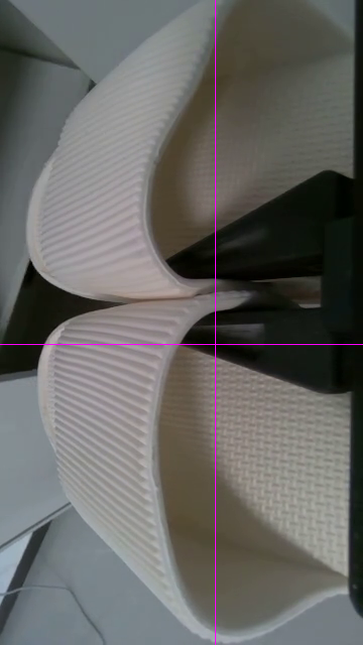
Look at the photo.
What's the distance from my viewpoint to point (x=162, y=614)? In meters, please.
0.898 meters
